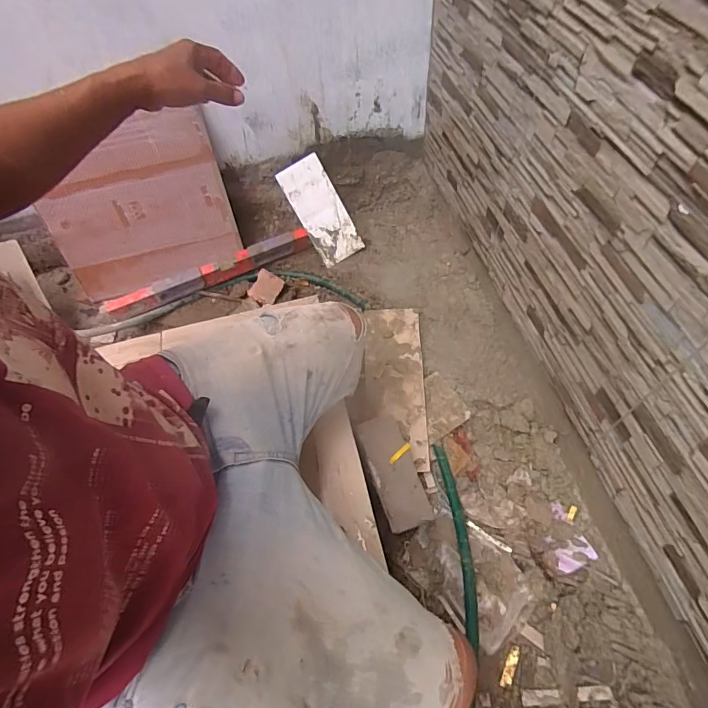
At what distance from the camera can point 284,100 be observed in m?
0.914

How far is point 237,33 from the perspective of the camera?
0.801m

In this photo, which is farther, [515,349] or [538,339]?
[515,349]

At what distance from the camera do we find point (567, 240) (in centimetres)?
61.1

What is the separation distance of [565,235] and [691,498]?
36.0 cm

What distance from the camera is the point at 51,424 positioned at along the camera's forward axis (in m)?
0.272

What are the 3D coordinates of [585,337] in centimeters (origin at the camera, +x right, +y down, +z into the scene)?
(33.1, -2.4, 62.5)

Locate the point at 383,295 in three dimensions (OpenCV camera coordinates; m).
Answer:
(0.069, -0.137, 1.024)

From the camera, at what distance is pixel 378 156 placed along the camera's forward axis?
42.06 inches

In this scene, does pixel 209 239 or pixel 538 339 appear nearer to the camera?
pixel 538 339

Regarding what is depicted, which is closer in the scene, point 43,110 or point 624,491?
point 43,110

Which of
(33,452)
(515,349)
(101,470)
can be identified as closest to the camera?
(33,452)

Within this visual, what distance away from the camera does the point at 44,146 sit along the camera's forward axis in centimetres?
45.3

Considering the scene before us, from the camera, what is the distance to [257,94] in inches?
35.16

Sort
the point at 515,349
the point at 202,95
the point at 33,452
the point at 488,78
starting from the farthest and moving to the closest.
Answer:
the point at 515,349 → the point at 488,78 → the point at 202,95 → the point at 33,452

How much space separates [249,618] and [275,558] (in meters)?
0.057

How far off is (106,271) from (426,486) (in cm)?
88.0

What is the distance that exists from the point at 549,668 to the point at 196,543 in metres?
0.593

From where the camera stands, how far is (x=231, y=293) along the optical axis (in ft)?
3.541

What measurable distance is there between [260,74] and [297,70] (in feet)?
0.245

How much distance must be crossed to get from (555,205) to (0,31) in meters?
0.941

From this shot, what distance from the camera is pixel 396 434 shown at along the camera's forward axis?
0.787 m

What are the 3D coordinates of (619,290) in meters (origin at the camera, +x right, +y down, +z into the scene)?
(0.324, -0.078, 0.534)
